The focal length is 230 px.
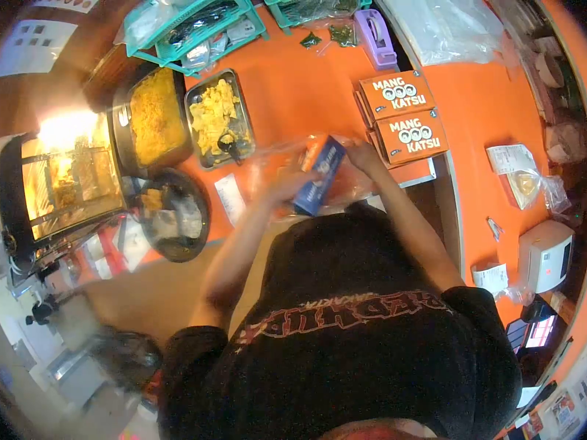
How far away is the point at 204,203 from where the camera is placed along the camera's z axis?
27.37 inches

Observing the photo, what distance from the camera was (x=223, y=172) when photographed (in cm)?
70.3

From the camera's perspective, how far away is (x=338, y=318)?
0.777ft

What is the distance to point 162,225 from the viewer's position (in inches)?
29.42

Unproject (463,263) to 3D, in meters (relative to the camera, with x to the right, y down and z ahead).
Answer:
(0.526, 0.130, 0.545)

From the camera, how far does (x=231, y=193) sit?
0.731 meters

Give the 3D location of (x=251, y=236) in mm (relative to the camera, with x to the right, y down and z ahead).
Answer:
(-76, 29, 409)

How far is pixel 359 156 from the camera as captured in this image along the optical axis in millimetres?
474

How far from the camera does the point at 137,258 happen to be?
0.897 m

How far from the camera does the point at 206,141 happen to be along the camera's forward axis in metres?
0.670

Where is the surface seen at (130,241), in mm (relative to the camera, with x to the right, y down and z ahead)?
(-788, 95, 879)

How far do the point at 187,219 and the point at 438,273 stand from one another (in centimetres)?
72.0

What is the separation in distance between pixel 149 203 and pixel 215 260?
22.30 inches

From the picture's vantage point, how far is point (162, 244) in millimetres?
789
